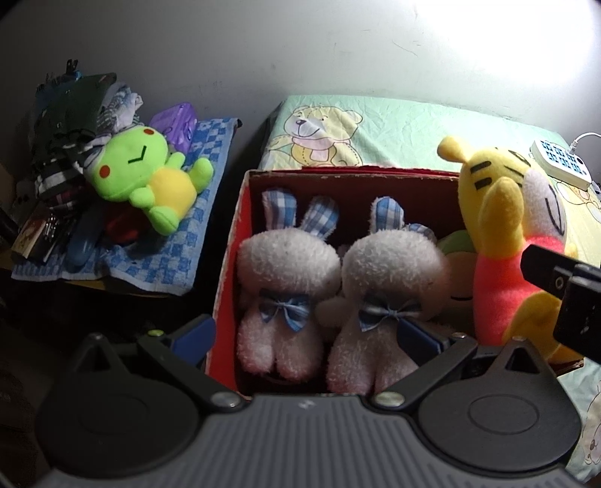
Query: The spot at x=255, y=39 is how far from the camera?
Result: Roughly 45.9 centimeters.
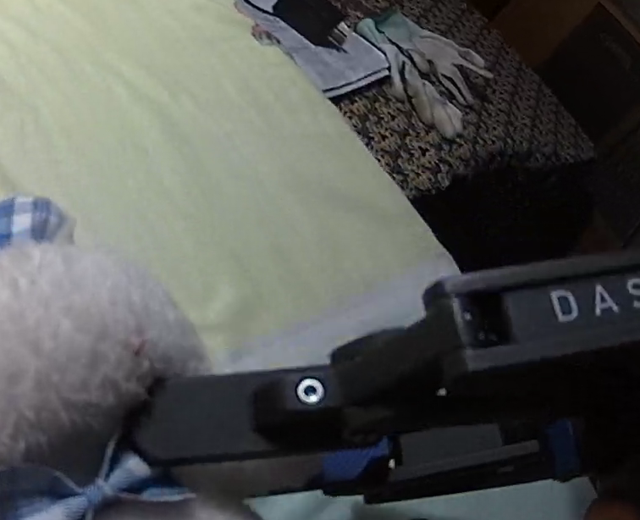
Query: The spot at x=245, y=271 is how far from the camera?
Result: Roughly 24.5 centimeters.
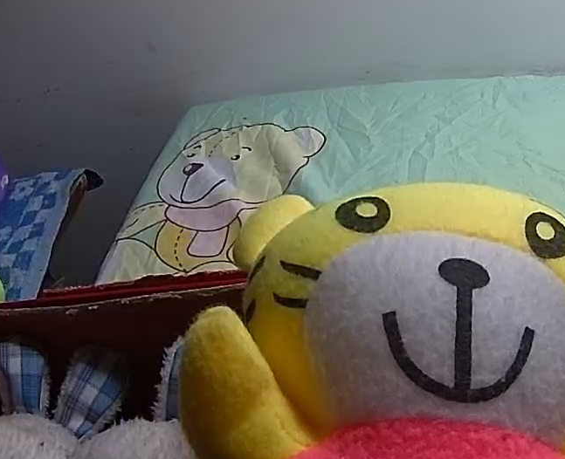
Query: The spot at x=49, y=96 is how far from the camera?
Result: Roughly 72.6 centimeters.
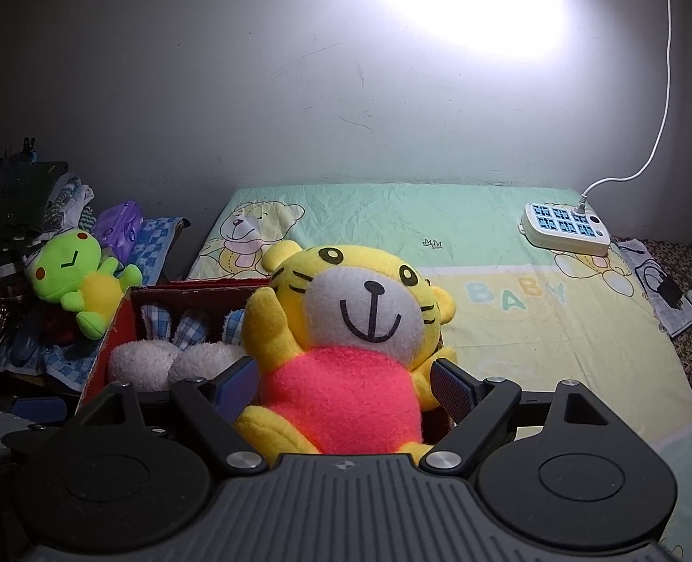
Query: The spot at x=341, y=485 is how far from the camera?
Result: Roughly 5.1 centimeters.
